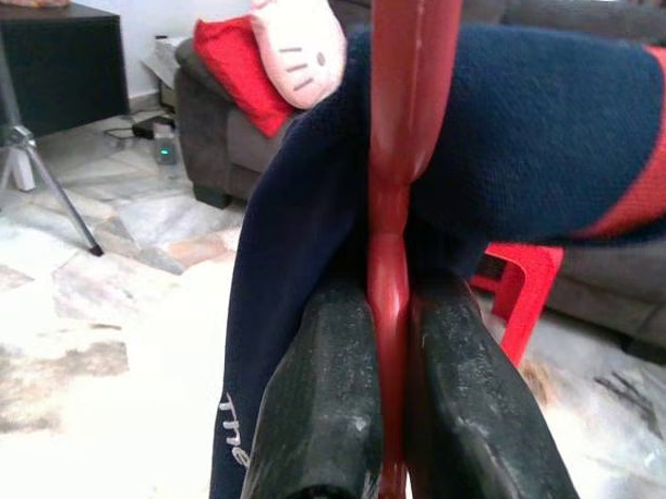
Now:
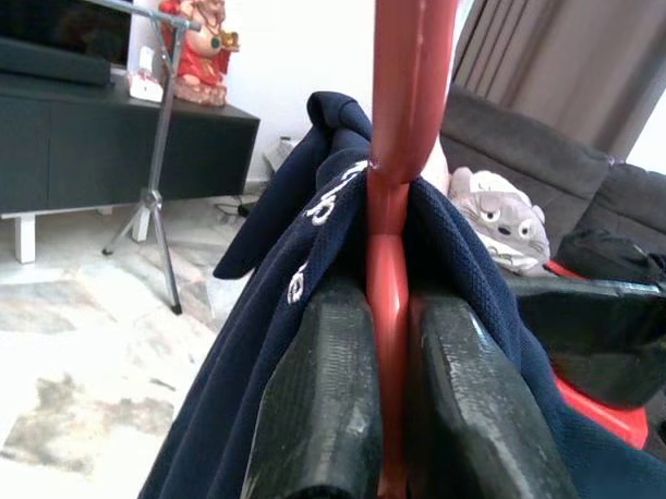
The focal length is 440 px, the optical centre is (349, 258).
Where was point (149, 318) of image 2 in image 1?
[69, 267]
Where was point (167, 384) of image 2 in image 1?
[111, 325]
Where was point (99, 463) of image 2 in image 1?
[65, 415]
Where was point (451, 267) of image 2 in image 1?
on the gripper
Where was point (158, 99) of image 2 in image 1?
out of view
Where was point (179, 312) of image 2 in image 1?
[100, 253]
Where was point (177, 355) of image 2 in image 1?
[112, 296]
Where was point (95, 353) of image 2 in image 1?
[20, 316]
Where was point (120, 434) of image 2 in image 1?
[77, 383]
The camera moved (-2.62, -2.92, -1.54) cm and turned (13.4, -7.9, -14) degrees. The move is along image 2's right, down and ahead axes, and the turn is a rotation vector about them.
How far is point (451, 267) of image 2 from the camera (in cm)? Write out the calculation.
Same point in image 1: it moves with the camera, so can't triangulate
Depth by eye ≈ 8.0 cm
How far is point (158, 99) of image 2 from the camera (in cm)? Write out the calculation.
Same point in image 1: out of view, so can't triangulate
Depth by eye ≈ 134.3 cm
